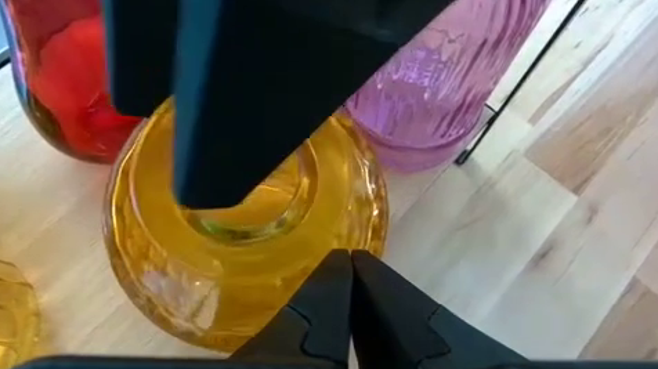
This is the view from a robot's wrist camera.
Is the gap between the camera and the point at (3, 279) smaller than 0.1 metres? (Y/N) Answer: N.
Distance between the point at (3, 279) and the red vase at (49, 64) please
Round it. Answer: The point at (3, 279) and the red vase at (49, 64) sit about 0.08 metres from each other.
From this vantage point, how far off is the red vase at (49, 64)? Round it. Answer: Seen from the camera, the red vase at (49, 64) lies at a depth of 0.15 metres.
Distance of the point at (231, 196) from the lens? Round it. Answer: Measured from the camera, the point at (231, 196) is 0.07 metres away.
